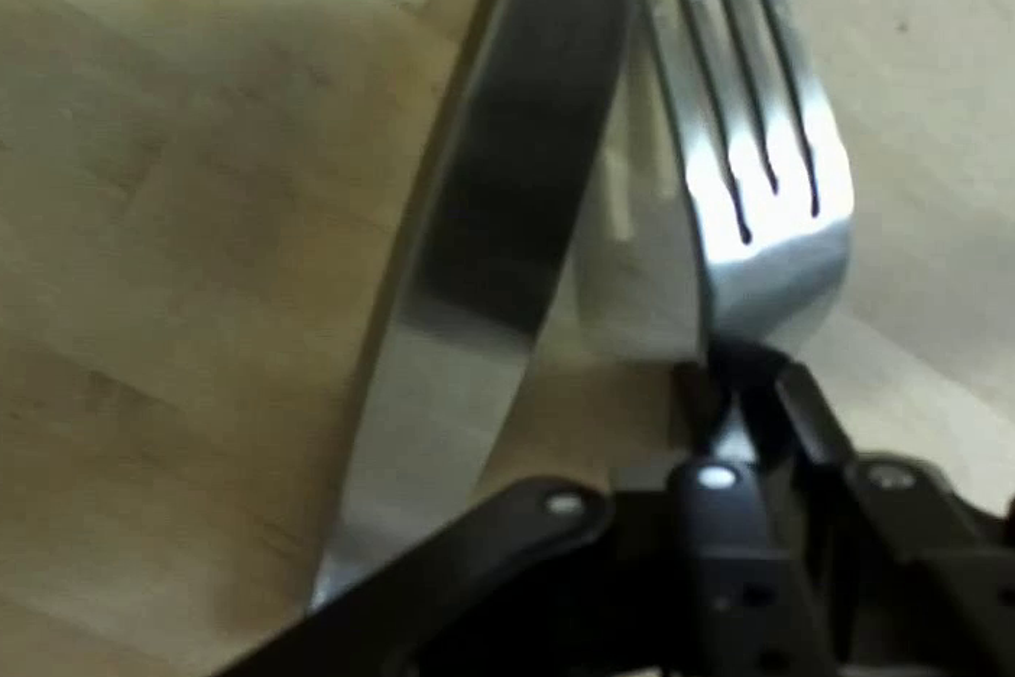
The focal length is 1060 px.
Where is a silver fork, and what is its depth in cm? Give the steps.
Location: (756, 138)
Edge pixels: (676, 143), (833, 113)
Apparent size = sqrt((833 - 676)^2 + (143 - 113)^2) = 160 px
Real size: about 2.2 cm
Depth = focal length * real size / apparent size = 1060 * 2.2 / 160 = 14.6 cm
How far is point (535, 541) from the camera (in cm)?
11.2
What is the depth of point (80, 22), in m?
0.135
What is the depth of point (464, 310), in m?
0.156
